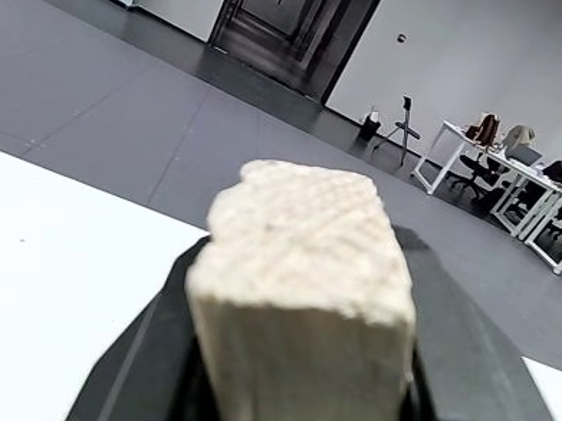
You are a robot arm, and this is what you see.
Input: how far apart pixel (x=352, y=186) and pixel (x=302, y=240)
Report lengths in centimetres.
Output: 2.0 cm.
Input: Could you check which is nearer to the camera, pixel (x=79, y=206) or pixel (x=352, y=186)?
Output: Pixel (x=352, y=186).
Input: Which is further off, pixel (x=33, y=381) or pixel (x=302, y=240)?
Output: Pixel (x=33, y=381).
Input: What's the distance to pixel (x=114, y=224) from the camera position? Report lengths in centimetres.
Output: 43.7 cm.
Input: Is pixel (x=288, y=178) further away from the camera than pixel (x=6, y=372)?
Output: No.
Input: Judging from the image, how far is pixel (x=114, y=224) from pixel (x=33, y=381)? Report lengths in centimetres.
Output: 18.8 cm.
